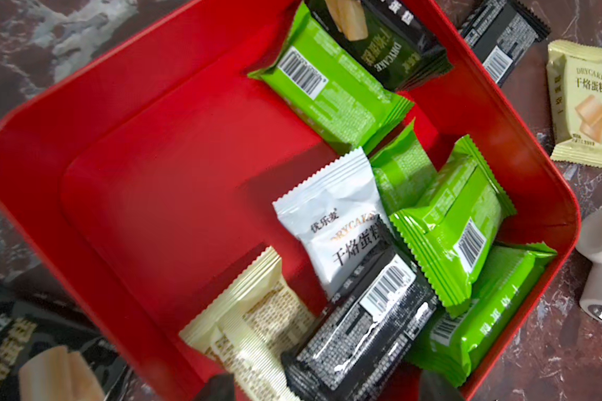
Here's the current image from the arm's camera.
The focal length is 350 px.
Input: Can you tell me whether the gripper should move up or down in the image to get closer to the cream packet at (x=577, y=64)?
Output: up
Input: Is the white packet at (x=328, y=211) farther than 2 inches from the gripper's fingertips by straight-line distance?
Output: yes
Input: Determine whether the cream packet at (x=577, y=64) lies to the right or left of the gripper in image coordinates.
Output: right
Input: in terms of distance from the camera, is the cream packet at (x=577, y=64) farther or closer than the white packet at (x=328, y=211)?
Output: farther
